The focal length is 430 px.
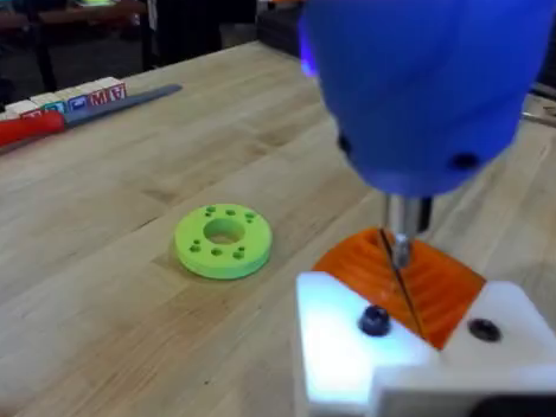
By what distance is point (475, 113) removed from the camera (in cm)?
7.4

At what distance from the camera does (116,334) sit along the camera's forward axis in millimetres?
324

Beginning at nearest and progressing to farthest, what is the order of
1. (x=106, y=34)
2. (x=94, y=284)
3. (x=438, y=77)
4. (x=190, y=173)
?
1. (x=438, y=77)
2. (x=94, y=284)
3. (x=190, y=173)
4. (x=106, y=34)

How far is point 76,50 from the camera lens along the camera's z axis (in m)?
3.24

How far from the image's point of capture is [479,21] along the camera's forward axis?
65 mm

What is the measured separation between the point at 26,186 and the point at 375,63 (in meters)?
0.48

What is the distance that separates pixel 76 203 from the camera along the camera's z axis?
445mm

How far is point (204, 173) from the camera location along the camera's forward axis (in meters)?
0.51

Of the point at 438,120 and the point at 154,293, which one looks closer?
the point at 438,120

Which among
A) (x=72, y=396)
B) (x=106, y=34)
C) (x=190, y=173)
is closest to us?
(x=72, y=396)

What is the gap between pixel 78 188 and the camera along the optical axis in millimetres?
463

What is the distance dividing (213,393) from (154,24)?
2.90 m

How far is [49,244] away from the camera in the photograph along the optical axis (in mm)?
393

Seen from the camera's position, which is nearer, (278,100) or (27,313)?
(27,313)

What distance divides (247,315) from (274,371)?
54 mm

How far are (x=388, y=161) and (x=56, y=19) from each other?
153.7 cm

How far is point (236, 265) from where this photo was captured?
368 millimetres

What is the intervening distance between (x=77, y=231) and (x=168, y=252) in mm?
93

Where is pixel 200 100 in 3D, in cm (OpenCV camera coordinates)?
(-11.9, -16.7, 66.7)

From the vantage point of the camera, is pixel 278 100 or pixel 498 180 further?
pixel 278 100

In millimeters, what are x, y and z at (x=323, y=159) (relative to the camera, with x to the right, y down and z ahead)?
(58, -63, 559)

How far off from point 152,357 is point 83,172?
26.4 cm

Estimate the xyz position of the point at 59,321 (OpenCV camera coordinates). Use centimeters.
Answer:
(-16.7, 8.7, 32.9)
